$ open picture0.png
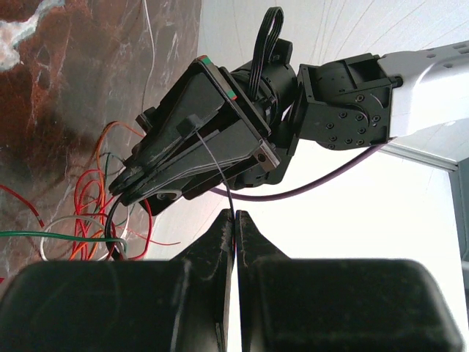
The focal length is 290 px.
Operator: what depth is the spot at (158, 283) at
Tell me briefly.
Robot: Somewhere near 3 cm.
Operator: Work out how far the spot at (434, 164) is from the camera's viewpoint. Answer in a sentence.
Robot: The depth is 79 cm.
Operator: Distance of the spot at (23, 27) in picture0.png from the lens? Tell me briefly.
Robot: Roughly 13 cm from the viewpoint.
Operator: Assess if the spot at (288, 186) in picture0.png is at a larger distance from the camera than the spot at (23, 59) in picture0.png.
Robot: yes
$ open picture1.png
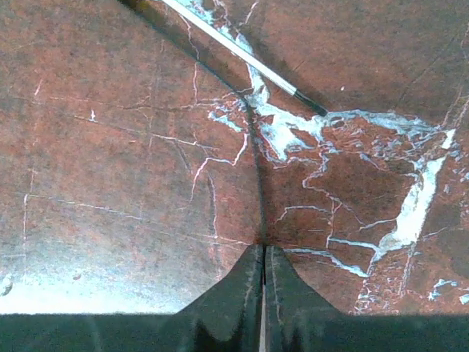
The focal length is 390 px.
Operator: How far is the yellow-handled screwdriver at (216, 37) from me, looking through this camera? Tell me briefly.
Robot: 13 cm from the camera.
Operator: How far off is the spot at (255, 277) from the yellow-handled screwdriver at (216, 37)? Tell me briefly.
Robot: About 8 cm.
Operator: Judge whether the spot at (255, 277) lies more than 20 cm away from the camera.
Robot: no
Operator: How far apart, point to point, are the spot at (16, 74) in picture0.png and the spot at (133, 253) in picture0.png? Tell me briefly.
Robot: Estimated: 46 cm.
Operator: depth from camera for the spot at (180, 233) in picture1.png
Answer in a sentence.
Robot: It's 15 cm away.
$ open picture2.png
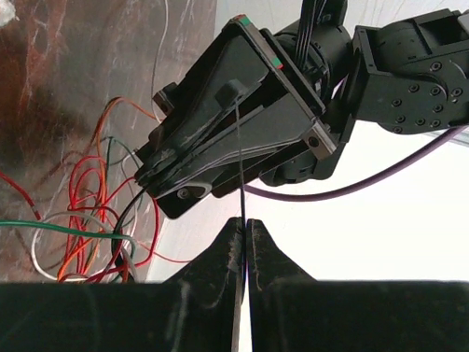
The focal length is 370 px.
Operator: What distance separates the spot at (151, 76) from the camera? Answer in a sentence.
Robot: The spot at (151, 76) sits about 35 cm away.
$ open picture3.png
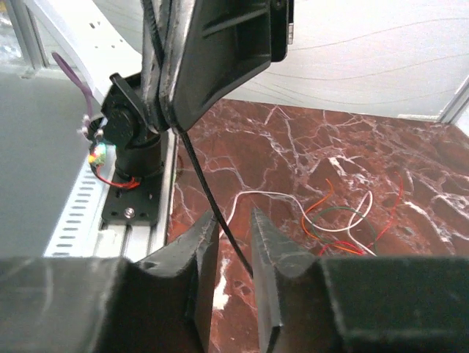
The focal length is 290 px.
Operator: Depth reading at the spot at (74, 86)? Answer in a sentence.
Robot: The camera is 57 cm from the spot at (74, 86).
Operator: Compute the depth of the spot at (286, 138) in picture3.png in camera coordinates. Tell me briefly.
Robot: About 56 cm.
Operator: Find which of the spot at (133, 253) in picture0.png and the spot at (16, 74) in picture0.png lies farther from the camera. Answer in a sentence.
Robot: That's the spot at (133, 253) in picture0.png.
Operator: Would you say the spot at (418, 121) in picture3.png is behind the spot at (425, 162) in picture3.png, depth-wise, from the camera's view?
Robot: yes
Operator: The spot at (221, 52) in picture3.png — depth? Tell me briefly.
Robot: Around 11 cm.
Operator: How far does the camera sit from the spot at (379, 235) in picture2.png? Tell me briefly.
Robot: Roughly 68 cm.
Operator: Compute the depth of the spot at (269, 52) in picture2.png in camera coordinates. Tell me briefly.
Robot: 16 cm, roughly.
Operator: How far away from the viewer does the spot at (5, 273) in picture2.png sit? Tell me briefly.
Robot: Somewhere near 19 cm.
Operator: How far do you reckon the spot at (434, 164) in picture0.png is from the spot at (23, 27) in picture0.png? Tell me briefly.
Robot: 93 cm
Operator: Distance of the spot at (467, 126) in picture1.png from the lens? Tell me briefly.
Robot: Looks like 13 cm.
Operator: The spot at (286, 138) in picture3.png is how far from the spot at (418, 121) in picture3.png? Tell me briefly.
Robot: Just about 39 cm.
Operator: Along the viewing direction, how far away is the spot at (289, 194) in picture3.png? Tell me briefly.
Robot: 45 cm, roughly.
